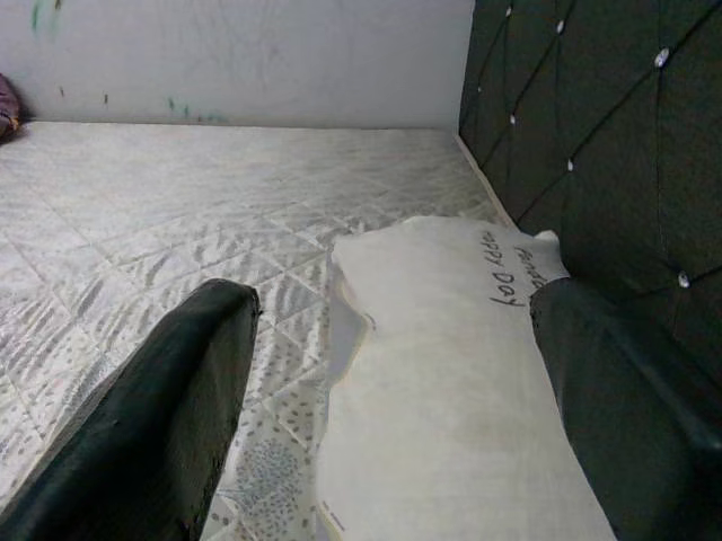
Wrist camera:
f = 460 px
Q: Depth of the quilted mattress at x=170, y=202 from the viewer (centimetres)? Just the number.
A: 94.9
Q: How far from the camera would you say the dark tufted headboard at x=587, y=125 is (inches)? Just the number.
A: 25.2
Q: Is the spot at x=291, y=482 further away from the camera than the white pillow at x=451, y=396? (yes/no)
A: yes
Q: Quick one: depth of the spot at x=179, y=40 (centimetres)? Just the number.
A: 124.7
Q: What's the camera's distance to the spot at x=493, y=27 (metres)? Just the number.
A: 1.034
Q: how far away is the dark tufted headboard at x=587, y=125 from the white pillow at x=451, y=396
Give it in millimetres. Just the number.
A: 475
